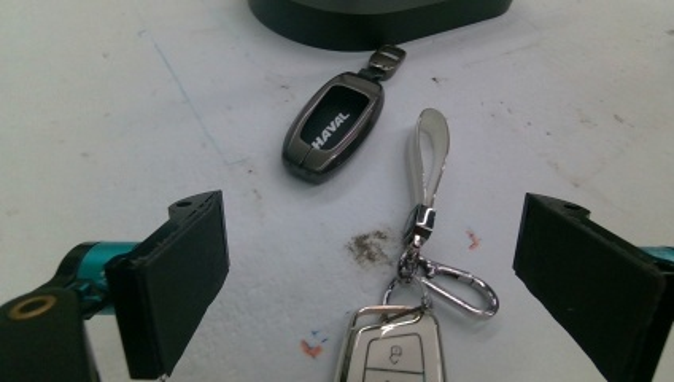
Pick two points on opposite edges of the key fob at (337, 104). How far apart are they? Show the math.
Actual size: about 3.9 cm
Edge pixels: (319, 91), (370, 128)
Size in the image = sqrt((370 - 319)^2 + (128 - 91)^2) = 63 px
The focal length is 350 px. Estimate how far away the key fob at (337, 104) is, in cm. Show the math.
Distance = focal length * actual size / size in the image = 350 * 3.9 / 63 = 21.7 cm
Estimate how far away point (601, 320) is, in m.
0.070
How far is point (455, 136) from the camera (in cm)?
22.4
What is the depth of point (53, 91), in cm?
20.1
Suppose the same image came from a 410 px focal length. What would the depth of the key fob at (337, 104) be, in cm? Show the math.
Distance = focal length * actual size / size in the image = 410 * 3.9 / 63 = 25.4 cm
